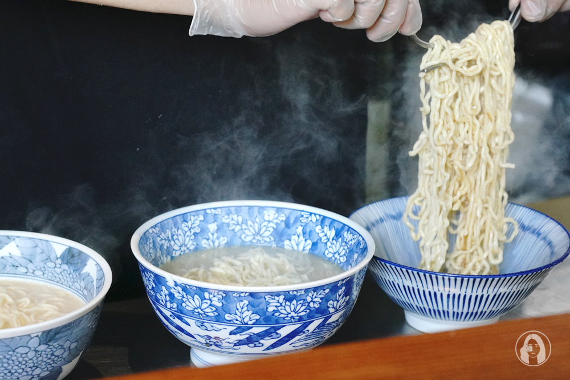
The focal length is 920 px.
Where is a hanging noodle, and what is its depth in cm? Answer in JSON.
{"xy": [465, 152], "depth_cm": 81.3}
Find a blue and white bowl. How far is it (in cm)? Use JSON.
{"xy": [251, 306], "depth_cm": 69.4}
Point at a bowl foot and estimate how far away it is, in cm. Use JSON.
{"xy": [441, 324], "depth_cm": 80.3}
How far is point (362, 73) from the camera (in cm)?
91.5
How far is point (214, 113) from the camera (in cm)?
86.4
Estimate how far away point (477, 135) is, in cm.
80.1
